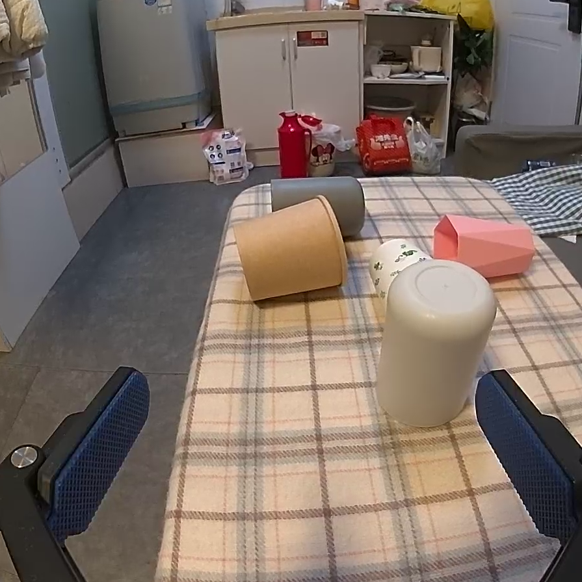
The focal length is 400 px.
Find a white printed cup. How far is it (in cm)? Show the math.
Location: (396, 255)
Opposite edges: (372, 283), (413, 244)
Apparent size = √((413 - 372)² + (283 - 244)²) = 57 px
Actual size ≈ 5.0 cm
Depth = focal length × actual size / apparent size = 400 × 5.0 / 57 = 35.1 cm
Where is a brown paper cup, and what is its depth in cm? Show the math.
Location: (291, 251)
Opposite edges: (241, 265), (341, 237)
Apparent size = √((341 - 241)² + (265 - 237)²) = 104 px
Actual size ≈ 9.0 cm
Depth = focal length × actual size / apparent size = 400 × 9.0 / 104 = 34.6 cm
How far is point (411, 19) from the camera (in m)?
1.863
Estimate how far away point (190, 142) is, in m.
1.902
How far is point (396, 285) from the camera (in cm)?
23.9
